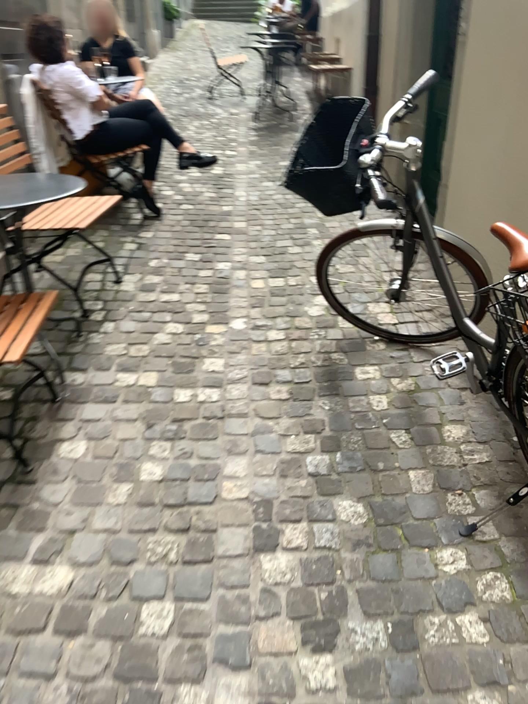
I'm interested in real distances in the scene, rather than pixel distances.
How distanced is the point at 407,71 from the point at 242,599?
3454mm

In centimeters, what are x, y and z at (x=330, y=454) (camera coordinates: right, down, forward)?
(24, 39, 208)

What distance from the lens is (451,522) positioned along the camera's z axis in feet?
5.89

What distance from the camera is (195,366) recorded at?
100 inches

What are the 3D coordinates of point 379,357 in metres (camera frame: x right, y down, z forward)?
(0.51, 0.06, 2.56)

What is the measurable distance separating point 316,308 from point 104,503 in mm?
1488

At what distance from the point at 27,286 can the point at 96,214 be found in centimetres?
81

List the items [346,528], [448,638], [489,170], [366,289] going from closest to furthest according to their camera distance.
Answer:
[448,638] < [346,528] < [489,170] < [366,289]

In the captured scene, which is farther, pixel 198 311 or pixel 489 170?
pixel 198 311

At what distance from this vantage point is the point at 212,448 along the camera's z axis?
2.12m

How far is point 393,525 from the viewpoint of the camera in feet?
5.92

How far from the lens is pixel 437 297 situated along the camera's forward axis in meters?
2.42

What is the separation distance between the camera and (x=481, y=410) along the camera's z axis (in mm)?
2230

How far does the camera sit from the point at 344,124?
2.09 m

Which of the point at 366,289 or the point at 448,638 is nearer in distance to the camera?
the point at 448,638

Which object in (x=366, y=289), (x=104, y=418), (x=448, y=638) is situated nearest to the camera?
(x=448, y=638)

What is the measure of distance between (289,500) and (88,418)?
85 cm

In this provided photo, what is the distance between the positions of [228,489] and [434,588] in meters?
0.70

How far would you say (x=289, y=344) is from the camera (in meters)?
2.69

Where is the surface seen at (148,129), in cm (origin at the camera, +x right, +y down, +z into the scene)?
(-74, -140, 383)

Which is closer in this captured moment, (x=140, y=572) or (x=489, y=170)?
(x=140, y=572)

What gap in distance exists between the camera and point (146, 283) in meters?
3.18

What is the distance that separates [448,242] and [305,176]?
0.60 meters
